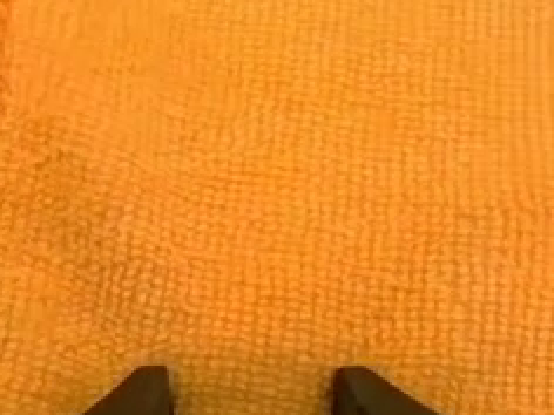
straight-line distance the spot at pixel 207,73 to the spot at pixel 449,26 (cm) = 4
the spot at pixel 177,52 distance to camera (cm) = 12
camera-to-spot at pixel 207,73 distance (cm) = 12
greater camera distance (the spot at pixel 66,406, the spot at pixel 397,41) = spot at pixel 397,41
the spot at pixel 113,256 depth (from camera) (cm) = 11
the spot at pixel 449,26 depth (from camera) (cm) = 13
